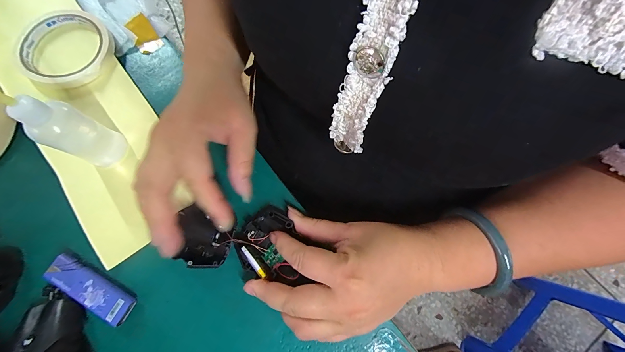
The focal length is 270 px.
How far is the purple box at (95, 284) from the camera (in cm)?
22.5
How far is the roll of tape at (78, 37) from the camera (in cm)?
28.6
